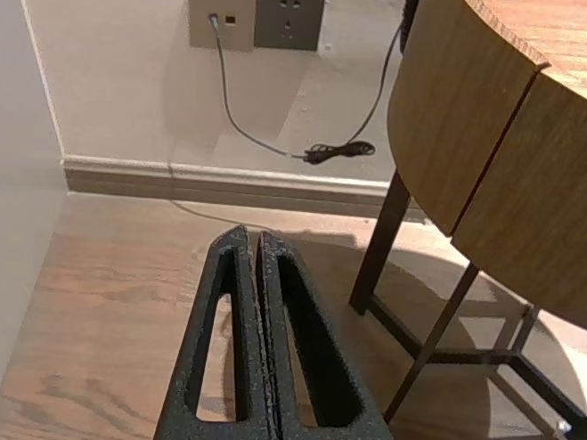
**Question:** Report the point-to-point distance between point (x=366, y=339) and the floor seen at (x=98, y=366).
[A] 241 mm
[B] 433 mm
[C] 135 mm
[D] 775 mm
**Answer:** B

**Question:** Report the point-to-point distance between point (x=45, y=211) and point (x=33, y=182).
[A] 100 mm
[B] 58 mm
**Answer:** A

**Question:** Report the point-to-point distance between point (x=92, y=405) and point (x=542, y=365).
[A] 700 mm
[B] 433 mm
[C] 268 mm
**Answer:** A

